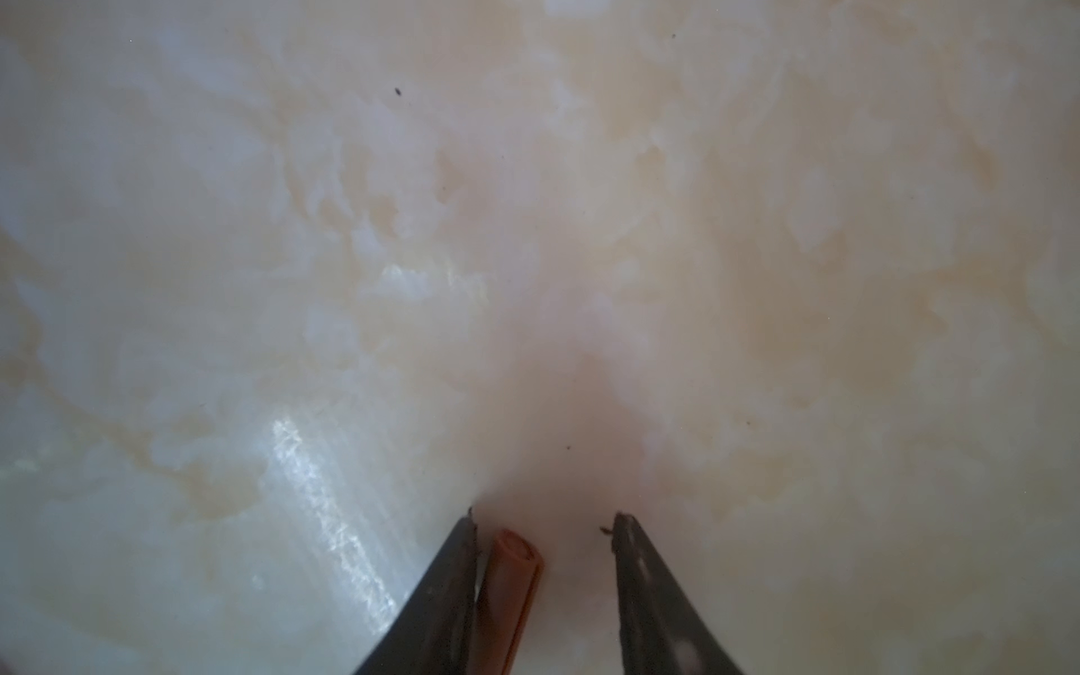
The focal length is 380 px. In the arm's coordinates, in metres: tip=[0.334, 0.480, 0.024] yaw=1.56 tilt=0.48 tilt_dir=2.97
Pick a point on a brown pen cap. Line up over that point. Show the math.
Brown pen cap: at (508, 584)
Spot straight below the gripper: (539, 526)
Error right in the image ~ -0.009 m
Error up in the image ~ -0.010 m
Image right, in the arm's axes = (cos(yaw), sin(yaw)) = (cos(1.56), sin(1.56)) = (0.011, 1.000)
Image up, in the arm's axes = (-sin(yaw), cos(yaw)) = (-1.000, 0.011)
Move = error right * image right + error up * image up = -0.009 * (0.011, 1.000) + (-0.010) * (-1.000, 0.011) = (0.010, -0.009) m
Target = tip + move = (0.334, 0.480) + (0.010, -0.009) = (0.344, 0.471) m
Length of the move = sqrt(0.010**2 + (-0.009)**2) = 0.013 m
Lined up before moving (within 0.02 m)? 0.013 < 0.02, so yes
